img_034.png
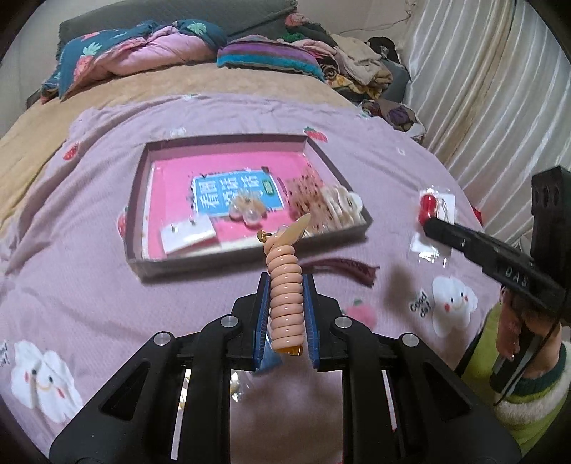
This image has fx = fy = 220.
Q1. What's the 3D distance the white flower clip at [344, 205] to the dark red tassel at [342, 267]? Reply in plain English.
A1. Looks like 3 in.

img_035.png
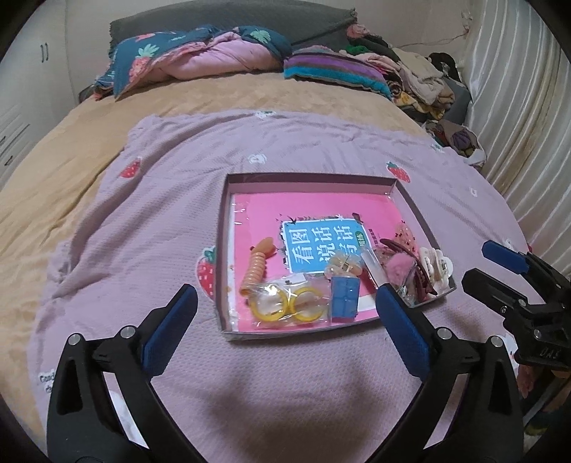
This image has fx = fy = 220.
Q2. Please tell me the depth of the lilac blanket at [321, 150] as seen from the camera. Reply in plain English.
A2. About 18 in from the camera.

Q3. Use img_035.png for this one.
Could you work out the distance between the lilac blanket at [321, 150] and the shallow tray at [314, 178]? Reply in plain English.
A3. 5 in

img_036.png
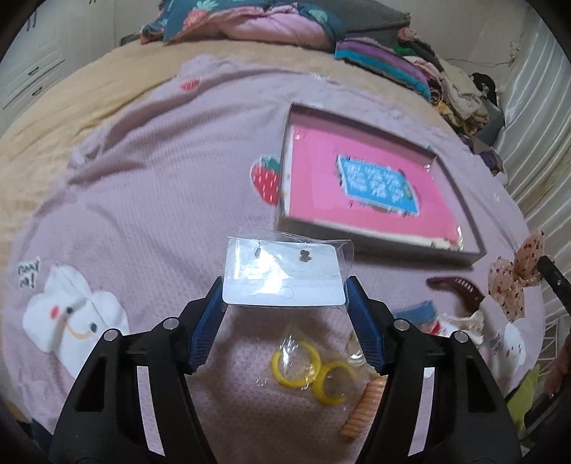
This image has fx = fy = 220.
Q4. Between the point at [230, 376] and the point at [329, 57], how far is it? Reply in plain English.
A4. Just about 49 in.

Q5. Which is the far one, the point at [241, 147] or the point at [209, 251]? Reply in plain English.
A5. The point at [241, 147], it's more distant.

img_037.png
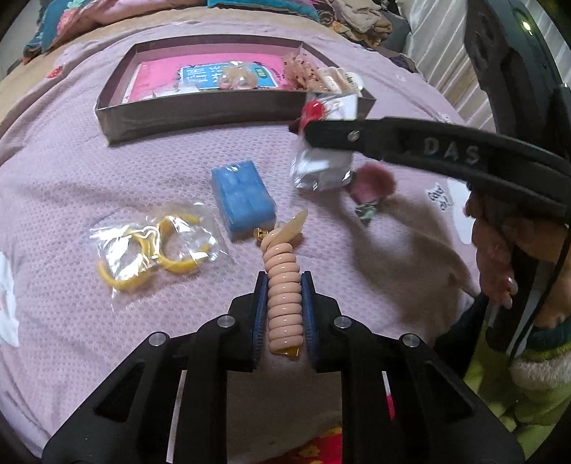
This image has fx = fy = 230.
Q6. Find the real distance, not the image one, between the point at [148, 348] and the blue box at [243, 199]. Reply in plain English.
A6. 4 in or so.

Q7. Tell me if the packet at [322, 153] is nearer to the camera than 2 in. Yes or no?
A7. no

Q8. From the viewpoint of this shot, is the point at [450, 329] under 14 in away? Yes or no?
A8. yes

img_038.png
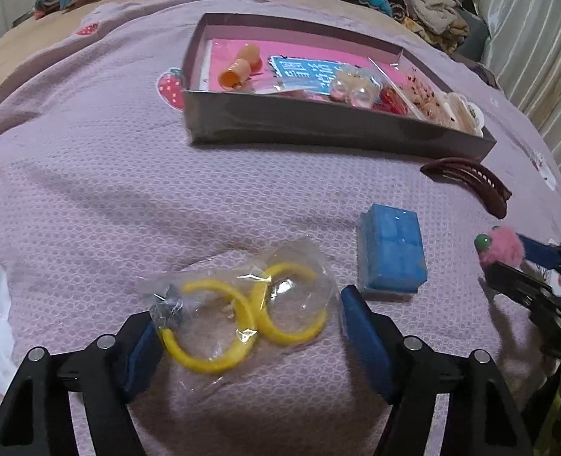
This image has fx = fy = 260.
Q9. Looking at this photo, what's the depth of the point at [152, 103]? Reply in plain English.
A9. That's 7 in.

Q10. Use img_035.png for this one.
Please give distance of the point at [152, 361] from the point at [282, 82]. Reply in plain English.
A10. It comes to 43 in.

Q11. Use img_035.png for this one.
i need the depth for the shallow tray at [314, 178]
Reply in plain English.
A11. Its depth is about 14 in.

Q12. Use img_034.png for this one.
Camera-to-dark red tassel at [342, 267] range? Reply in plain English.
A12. I'd say 10 in.

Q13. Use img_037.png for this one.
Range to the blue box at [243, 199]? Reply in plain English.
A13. Maybe 5 in.

